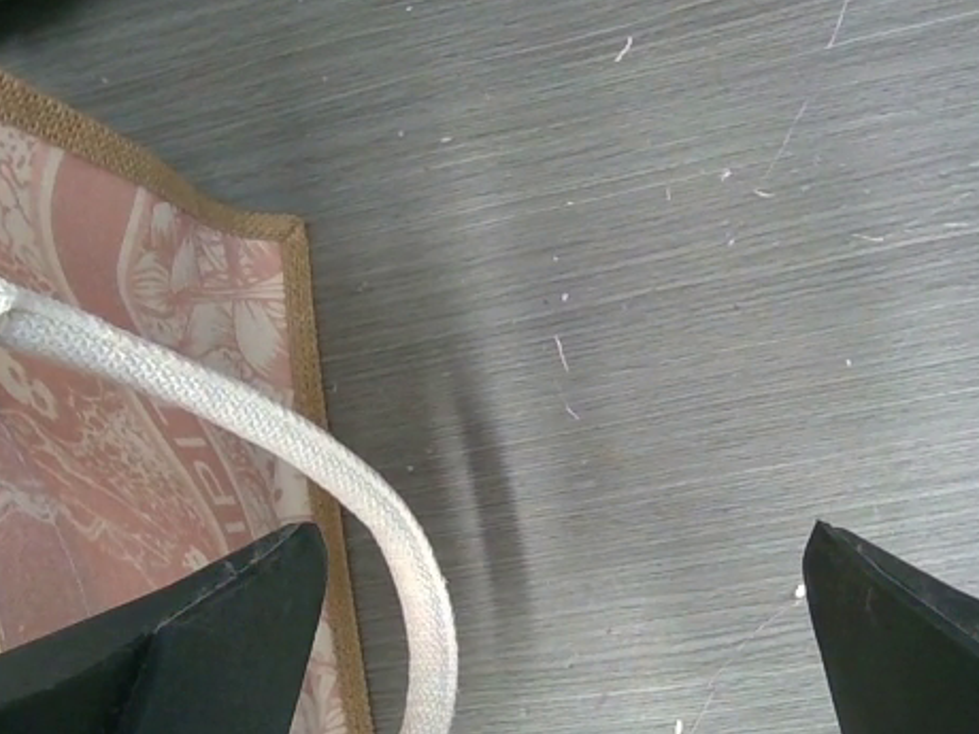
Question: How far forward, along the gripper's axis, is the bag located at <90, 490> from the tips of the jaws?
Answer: 0.029 m

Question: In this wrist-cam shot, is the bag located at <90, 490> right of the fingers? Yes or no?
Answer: no

